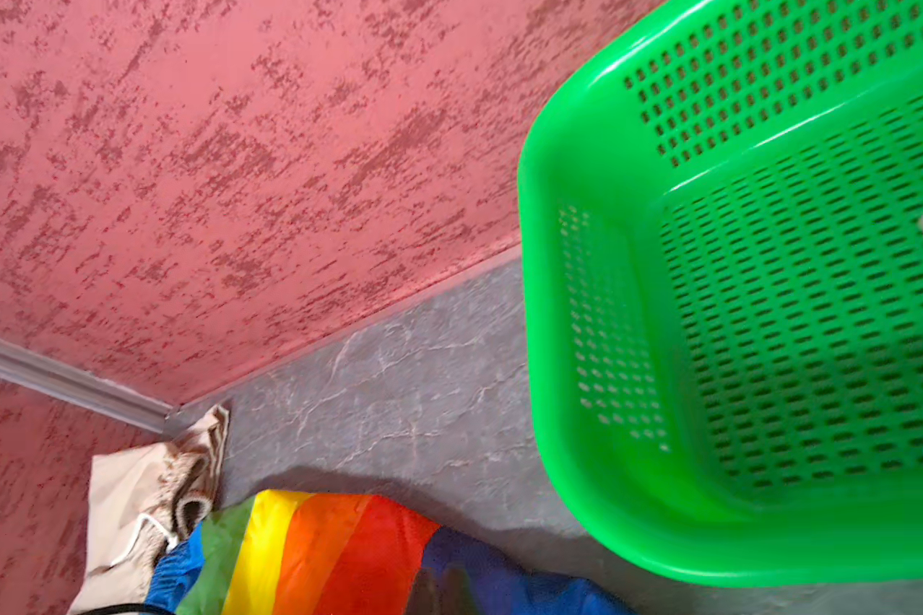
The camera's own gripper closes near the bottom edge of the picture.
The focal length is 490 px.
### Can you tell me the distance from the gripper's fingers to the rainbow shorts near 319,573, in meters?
approx. 0.274 m

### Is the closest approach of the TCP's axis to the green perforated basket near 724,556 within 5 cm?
no

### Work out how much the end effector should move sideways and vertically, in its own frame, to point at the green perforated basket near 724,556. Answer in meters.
right 0.087 m, down 0.035 m

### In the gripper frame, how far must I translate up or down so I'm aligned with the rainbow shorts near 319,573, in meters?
down 0.208 m

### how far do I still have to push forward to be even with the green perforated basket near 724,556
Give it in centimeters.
approx. 3.5 cm

